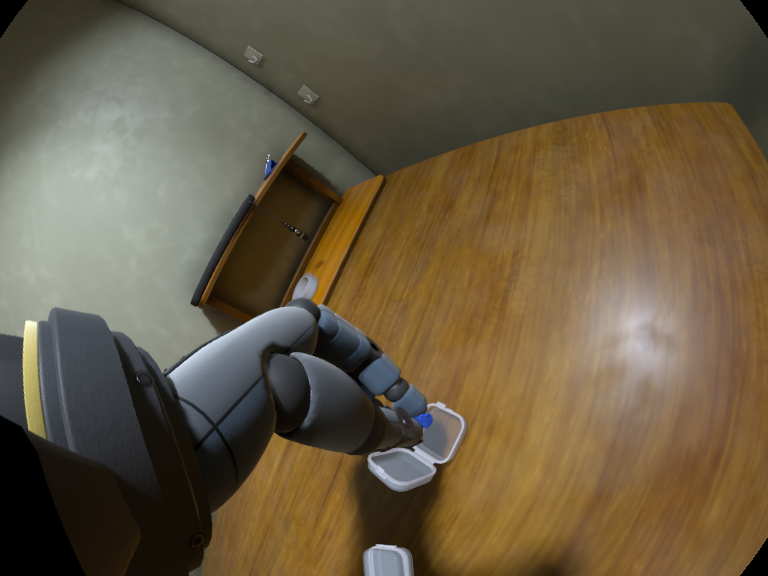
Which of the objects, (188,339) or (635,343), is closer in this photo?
(635,343)

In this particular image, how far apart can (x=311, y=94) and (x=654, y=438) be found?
57.8 centimetres

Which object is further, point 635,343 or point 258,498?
point 258,498

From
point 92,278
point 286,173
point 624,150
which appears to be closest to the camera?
point 624,150

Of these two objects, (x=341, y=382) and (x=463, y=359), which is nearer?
(x=341, y=382)

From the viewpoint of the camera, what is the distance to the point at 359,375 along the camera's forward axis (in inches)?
5.37

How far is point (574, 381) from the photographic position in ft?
0.398

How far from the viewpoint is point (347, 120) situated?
0.432m

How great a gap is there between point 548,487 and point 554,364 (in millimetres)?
71

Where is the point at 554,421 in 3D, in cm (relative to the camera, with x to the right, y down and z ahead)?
(9.3, 7.3, 11.9)

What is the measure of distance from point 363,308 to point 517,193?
0.194 meters

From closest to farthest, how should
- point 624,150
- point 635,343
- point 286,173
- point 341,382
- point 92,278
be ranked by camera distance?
1. point 341,382
2. point 635,343
3. point 624,150
4. point 92,278
5. point 286,173

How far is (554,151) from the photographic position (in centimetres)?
19.8

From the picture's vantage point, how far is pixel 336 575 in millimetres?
143

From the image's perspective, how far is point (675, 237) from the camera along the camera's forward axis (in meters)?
0.099

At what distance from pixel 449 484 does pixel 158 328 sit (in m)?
0.431

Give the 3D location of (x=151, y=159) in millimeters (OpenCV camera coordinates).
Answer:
(-365, -202, 290)

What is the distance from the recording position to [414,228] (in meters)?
0.299

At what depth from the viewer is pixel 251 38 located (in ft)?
0.921

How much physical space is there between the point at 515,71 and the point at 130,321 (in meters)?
0.628

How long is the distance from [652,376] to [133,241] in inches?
22.17

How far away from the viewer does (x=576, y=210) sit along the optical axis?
0.535ft

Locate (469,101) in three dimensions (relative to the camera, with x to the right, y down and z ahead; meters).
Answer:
(0.118, -0.258, 0.309)
